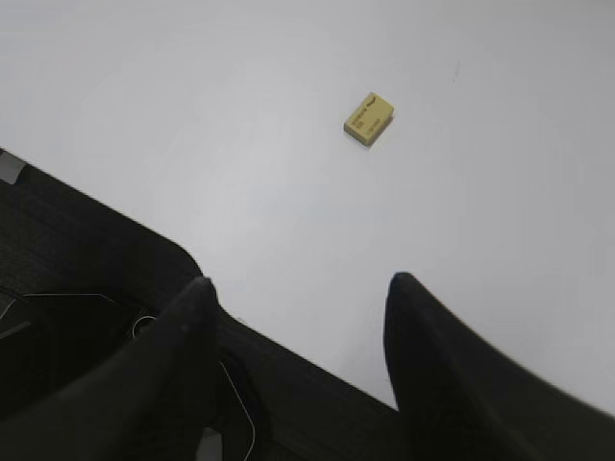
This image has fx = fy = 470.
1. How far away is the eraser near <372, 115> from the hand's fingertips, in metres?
0.234 meters
